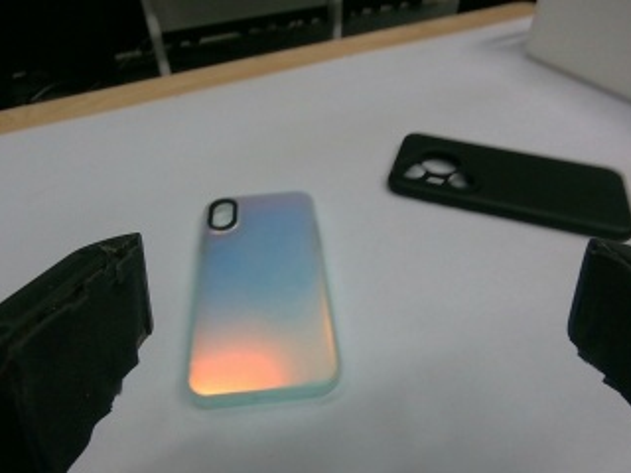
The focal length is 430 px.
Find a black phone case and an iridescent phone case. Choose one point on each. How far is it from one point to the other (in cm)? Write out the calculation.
Black phone case: at (553, 192), depth: about 29.8 cm
Iridescent phone case: at (263, 351), depth: about 21.5 cm
Offset across the image: about 21.1 cm
Depth offset = 29.8 - 21.5 = 8.3 cm
Distance = sqrt(offset across the image^2 + depth offset^2) = sqrt(21.1^2 + 8.3^2) = 22.7 cm
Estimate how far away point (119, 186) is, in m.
0.32
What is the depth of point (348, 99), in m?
0.41
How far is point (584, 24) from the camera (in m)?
0.41
